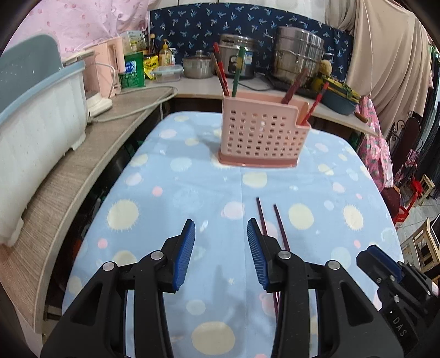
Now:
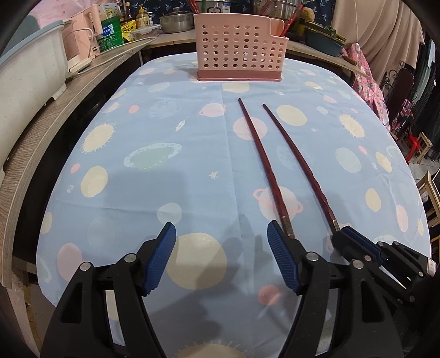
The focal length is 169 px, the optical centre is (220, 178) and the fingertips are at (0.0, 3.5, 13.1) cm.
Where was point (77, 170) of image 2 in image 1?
[105, 246]
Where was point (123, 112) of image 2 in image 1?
[147, 191]
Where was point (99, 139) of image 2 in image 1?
[125, 218]
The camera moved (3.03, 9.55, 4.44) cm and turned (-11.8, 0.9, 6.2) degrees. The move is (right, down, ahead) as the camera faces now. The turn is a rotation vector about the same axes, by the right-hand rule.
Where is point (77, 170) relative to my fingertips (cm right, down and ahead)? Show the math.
Match in image 1: (105, 246)
Lens distortion: too large to triangulate
Depth by eye ≈ 18.2 cm
Right of the camera ≈ -21.1 cm
Down from the camera ≈ -1.2 cm
Offset = (right, down, depth) − fingertips = (-21.1, -1.2, 18.2) − (0.0, 3.5, 13.1) = (-21.1, -4.7, 5.1) cm
If I closed now, would that point be between the fingertips? no
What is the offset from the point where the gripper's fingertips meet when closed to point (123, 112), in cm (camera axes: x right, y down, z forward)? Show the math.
Match in image 1: (147, 191)
Lens distortion: too large to triangulate
Depth by eye ≈ 24.8 cm
Right of the camera ≈ -17.2 cm
Down from the camera ≈ -11.6 cm
Offset = (right, down, depth) − fingertips = (-17.2, -11.6, 24.8) − (0.0, 3.5, 13.1) = (-17.2, -15.1, 11.7) cm
If I closed now, would that point be between the fingertips? no
